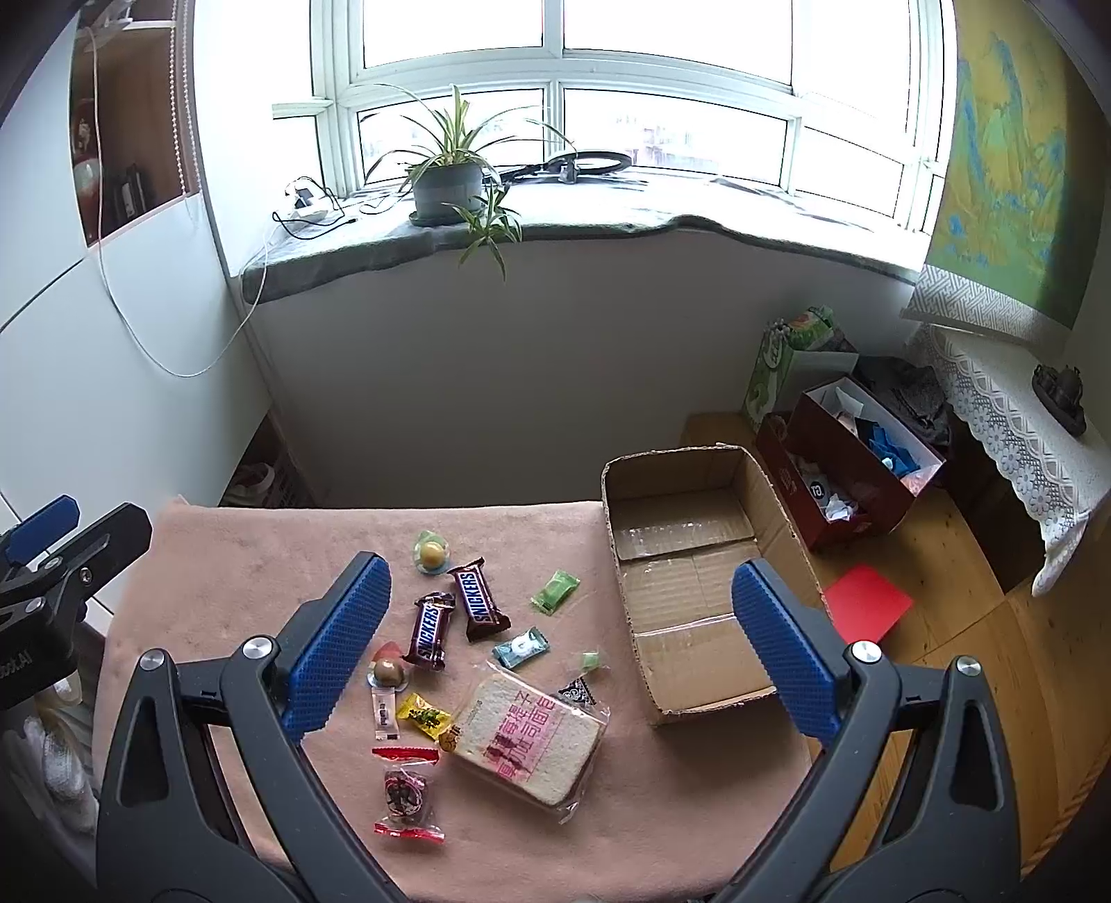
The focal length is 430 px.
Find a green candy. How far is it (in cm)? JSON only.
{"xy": [561, 584], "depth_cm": 40.1}
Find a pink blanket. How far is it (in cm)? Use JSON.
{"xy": [661, 797], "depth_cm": 24.6}
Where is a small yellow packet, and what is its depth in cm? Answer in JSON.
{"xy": [425, 716], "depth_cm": 29.6}
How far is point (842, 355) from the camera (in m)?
0.759
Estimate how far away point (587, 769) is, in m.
0.260
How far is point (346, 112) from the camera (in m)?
0.985
